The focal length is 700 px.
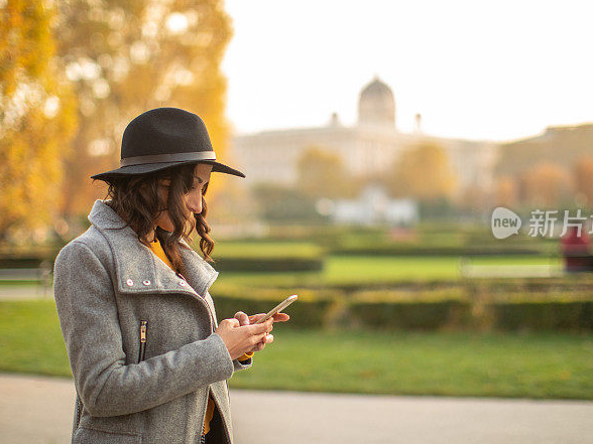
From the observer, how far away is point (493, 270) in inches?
503

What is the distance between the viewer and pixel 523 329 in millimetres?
8068

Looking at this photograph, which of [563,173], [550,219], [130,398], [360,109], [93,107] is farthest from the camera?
[360,109]

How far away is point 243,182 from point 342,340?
52507mm

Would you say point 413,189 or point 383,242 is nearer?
point 383,242

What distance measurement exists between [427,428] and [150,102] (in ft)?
57.3

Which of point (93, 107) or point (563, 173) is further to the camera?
point (563, 173)

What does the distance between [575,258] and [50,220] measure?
27.2ft

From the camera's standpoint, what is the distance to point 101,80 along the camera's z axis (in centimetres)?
2137

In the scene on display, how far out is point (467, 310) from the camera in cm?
813

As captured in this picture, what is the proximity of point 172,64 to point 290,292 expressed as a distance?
1296 cm

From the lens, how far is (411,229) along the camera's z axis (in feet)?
131

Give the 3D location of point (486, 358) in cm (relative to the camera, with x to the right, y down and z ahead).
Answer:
(180, 130, 658)

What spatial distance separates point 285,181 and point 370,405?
2680 inches

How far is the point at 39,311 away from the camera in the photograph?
10.0 m

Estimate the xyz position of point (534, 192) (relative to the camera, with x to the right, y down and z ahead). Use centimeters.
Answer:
(1470, -181, 4301)

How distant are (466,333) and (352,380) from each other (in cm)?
274

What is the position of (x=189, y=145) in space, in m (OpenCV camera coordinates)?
(-0.25, -0.18, 1.65)

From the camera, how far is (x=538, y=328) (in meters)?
8.05

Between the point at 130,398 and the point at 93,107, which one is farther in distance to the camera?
the point at 93,107

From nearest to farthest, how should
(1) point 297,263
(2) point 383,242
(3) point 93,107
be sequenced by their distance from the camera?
(1) point 297,263
(3) point 93,107
(2) point 383,242

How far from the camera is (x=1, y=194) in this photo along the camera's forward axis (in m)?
9.64

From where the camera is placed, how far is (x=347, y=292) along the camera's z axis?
10.3 meters
